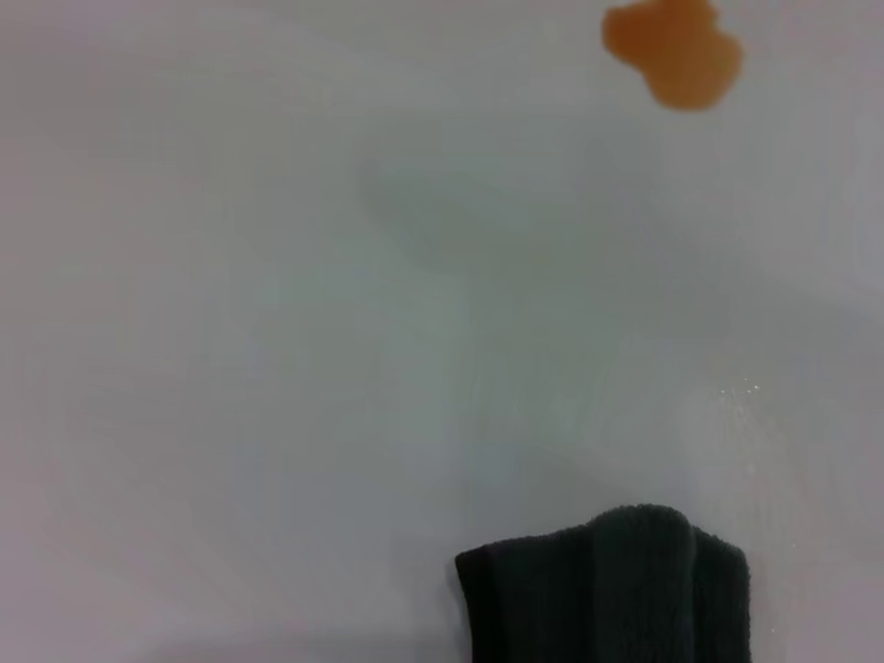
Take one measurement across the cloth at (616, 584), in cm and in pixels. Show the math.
Physical size ≈ 7.3 cm
Opposite edges: (460, 584), (749, 584)
Apparent size = 749 − 460 = 289 px
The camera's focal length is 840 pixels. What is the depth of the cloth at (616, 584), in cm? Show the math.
Depth = focal length × physical size ÷ apparent size = 840 × 7.3 ÷ 289 = 21.2 cm
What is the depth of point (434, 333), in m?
0.257
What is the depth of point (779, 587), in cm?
22.2
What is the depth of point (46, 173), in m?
0.285
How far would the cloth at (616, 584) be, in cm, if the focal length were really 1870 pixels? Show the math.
Depth = focal length × physical size ÷ apparent size = 1870 × 7.3 ÷ 289 = 47.2 cm
